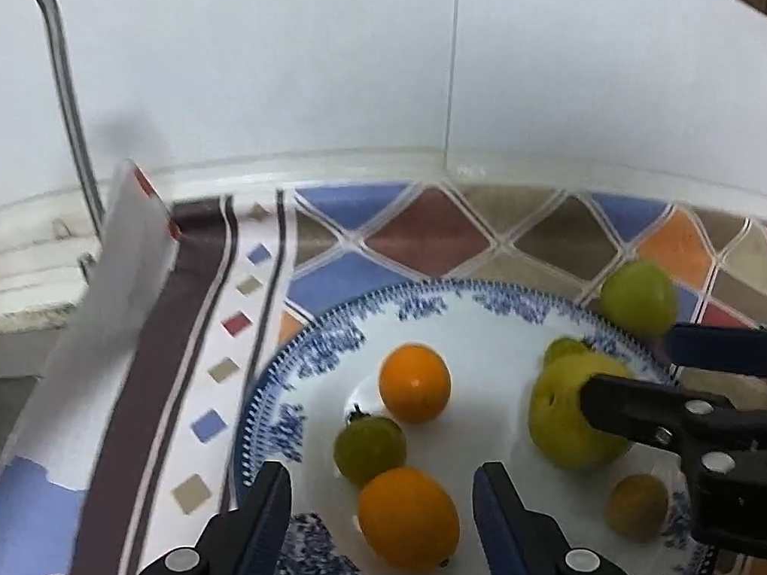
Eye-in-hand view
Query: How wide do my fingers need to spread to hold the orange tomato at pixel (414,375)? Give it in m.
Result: 0.030
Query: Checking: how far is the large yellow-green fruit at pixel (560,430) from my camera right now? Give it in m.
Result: 0.167
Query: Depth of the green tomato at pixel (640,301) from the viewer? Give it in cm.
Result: 22.8
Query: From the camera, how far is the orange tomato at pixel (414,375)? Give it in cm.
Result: 19.1
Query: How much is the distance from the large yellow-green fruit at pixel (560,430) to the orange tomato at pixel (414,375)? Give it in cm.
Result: 6.3
